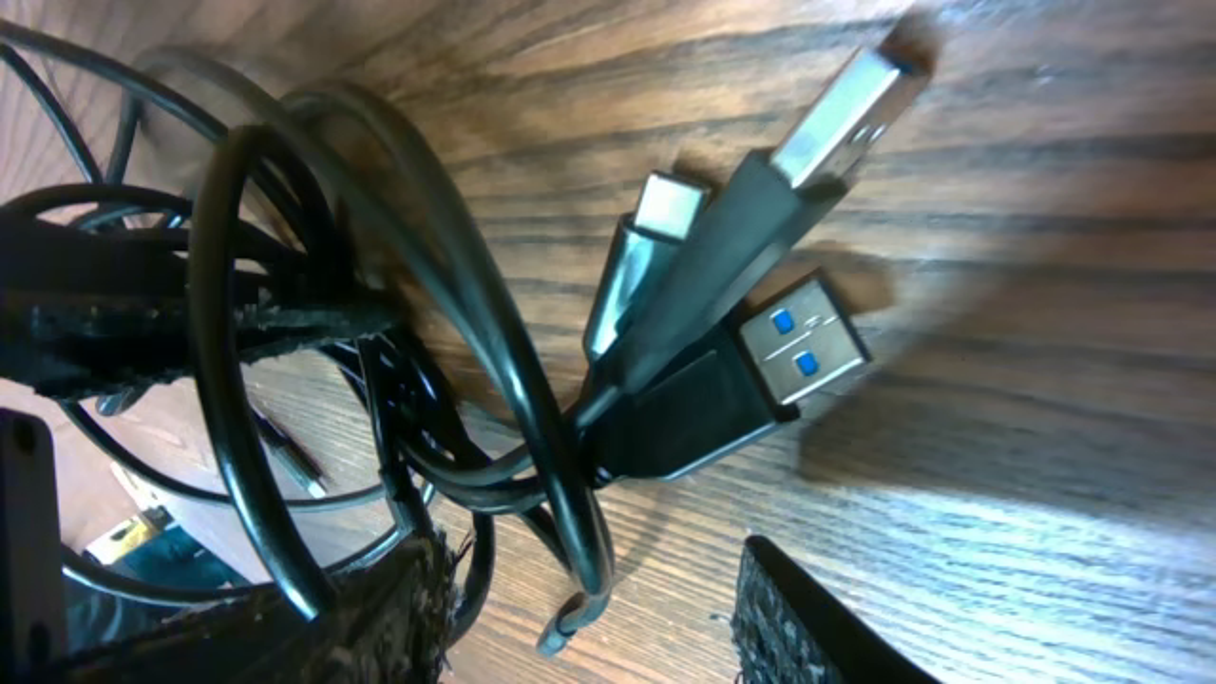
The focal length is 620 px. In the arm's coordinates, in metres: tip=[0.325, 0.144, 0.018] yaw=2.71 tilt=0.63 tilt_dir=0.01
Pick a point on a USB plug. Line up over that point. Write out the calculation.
USB plug: at (800, 339)
Spot straight below the gripper: (603, 562)
Gap right in the picture: about 0.015 m
Gap up in the picture: about 0.036 m
Picture right, in the arm's axes = (cos(yaw), sin(yaw)) = (cos(2.71), sin(2.71)) = (-0.908, 0.418)
Picture up, in the arm's axes = (-sin(yaw), cos(yaw)) = (-0.418, -0.908)
Move = gap right * picture right + gap up * picture up = 0.015 * (-0.908, 0.418) + 0.036 * (-0.418, -0.908) = (-0.029, -0.026) m
Goal = tip + move = (0.325, 0.144) + (-0.029, -0.026) = (0.296, 0.118) m
Distance to move = sqrt((-0.029)^2 + (-0.026)^2) = 0.039 m
Lined up before the move (within 0.02 m)? 0.039 >= 0.02, so no
